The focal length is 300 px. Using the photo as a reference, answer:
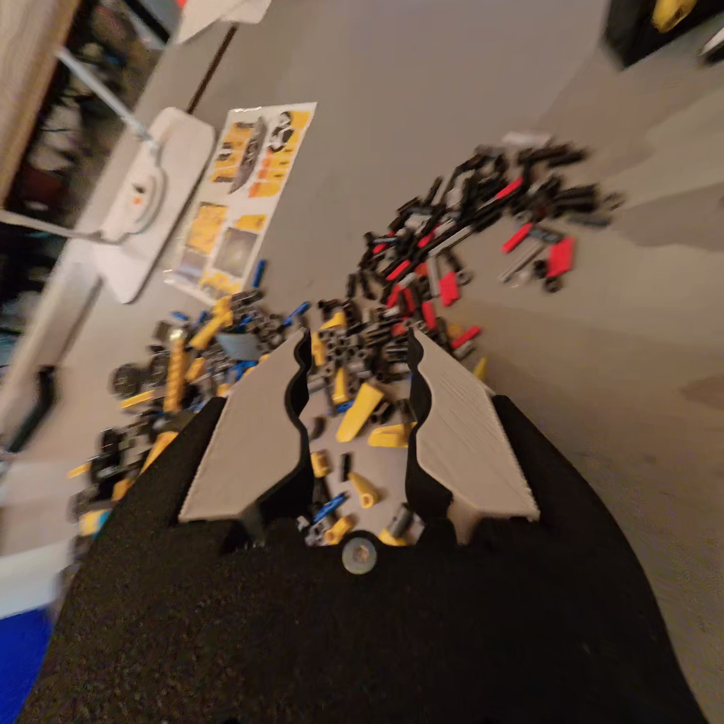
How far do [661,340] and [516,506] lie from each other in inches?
4.53

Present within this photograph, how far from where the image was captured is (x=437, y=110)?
196 mm

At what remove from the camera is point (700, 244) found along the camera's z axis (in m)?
0.123

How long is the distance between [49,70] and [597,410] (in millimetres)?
426

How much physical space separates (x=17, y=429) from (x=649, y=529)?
2.139 ft

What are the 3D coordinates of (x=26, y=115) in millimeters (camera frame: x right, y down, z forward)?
(-251, -184, 227)

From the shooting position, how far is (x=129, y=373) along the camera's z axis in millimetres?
309

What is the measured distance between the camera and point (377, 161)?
21.2cm

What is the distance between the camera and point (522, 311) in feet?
0.497

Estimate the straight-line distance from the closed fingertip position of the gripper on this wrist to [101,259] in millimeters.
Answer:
451

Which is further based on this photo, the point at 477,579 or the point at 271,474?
the point at 271,474

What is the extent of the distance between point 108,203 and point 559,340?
0.589 metres

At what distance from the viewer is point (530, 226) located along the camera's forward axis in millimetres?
152

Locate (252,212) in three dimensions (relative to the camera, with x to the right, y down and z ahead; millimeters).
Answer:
(-98, -133, 271)

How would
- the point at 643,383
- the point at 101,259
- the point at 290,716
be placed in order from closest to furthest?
the point at 290,716 → the point at 643,383 → the point at 101,259

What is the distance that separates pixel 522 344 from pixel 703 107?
0.402 feet

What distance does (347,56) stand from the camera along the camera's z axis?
0.246m

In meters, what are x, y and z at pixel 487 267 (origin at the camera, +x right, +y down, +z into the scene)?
(0.068, -0.051, 0.163)

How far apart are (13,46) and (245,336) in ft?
0.802

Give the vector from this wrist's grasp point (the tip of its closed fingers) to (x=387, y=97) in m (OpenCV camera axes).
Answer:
(0.018, -0.175, 0.065)

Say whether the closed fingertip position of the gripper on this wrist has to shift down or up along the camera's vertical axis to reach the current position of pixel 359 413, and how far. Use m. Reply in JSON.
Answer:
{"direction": "down", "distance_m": 0.044}

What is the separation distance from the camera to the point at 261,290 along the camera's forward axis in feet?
0.816

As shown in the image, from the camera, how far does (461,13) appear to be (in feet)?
0.653

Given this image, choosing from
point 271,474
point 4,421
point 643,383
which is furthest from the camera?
point 4,421

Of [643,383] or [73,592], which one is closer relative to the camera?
[73,592]

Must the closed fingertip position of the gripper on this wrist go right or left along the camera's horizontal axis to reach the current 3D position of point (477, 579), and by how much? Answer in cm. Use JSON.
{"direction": "right", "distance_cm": 1.9}

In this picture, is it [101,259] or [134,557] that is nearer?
[134,557]
